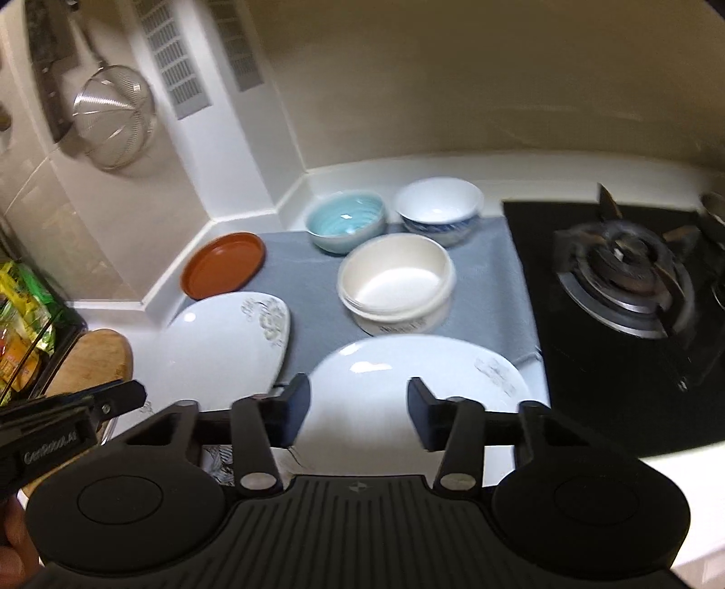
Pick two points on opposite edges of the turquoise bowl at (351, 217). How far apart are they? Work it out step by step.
True span ~ 11.7 cm
Edge pixels: (311, 240), (382, 200)
Span in the image = sqrt((382 - 311)**2 + (240 - 200)**2) = 81 px
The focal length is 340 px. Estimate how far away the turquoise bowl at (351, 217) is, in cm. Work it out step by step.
Distance = focal length * true span / span in the image = 340 * 11.7 / 81 = 49.1 cm
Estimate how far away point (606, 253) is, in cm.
29.6
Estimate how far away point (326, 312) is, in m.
0.40
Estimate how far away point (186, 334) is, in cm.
41.8
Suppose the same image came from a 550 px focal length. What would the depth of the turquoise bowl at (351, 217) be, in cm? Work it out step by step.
Distance = focal length * true span / span in the image = 550 * 11.7 / 81 = 79.4 cm
